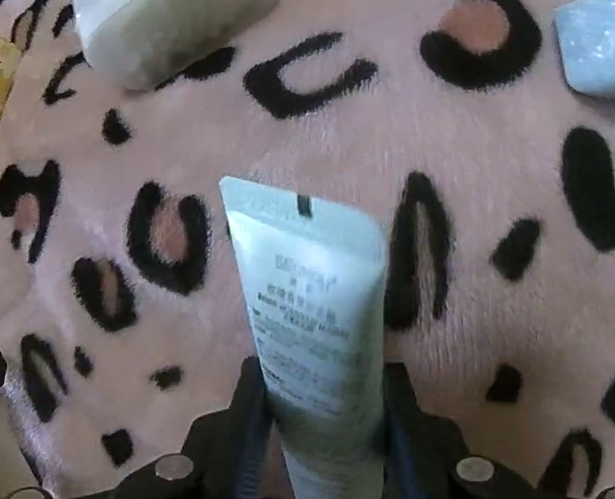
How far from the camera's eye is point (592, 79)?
0.352 ft

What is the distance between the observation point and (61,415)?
0.572 ft

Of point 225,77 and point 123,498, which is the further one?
point 225,77

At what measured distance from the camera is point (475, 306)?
0.126 m

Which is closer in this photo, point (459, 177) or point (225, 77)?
point (459, 177)

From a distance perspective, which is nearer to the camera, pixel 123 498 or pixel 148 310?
pixel 123 498

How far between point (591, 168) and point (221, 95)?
113 millimetres

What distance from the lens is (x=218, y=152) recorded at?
0.150 metres

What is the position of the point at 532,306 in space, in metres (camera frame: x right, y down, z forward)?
(0.060, 0.015, 0.121)

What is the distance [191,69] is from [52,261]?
91 millimetres

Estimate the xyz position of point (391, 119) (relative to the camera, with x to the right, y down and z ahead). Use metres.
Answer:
(0.023, -0.036, 0.133)

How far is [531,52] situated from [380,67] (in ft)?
0.145

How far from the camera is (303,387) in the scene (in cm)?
9.3

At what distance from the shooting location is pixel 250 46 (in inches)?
5.92

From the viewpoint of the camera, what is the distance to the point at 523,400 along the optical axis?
0.404ft

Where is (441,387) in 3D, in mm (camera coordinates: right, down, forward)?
(37, 39, 130)

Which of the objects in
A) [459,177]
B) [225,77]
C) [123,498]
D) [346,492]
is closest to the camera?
[123,498]

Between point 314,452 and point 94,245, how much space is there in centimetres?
11.3

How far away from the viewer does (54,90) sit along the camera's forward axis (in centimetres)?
18.0

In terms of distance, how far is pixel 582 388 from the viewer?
0.387 ft

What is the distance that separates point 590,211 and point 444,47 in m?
0.061

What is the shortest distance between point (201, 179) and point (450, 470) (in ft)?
0.368

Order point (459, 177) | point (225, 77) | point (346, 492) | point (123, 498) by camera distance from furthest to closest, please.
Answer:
point (225, 77)
point (459, 177)
point (346, 492)
point (123, 498)
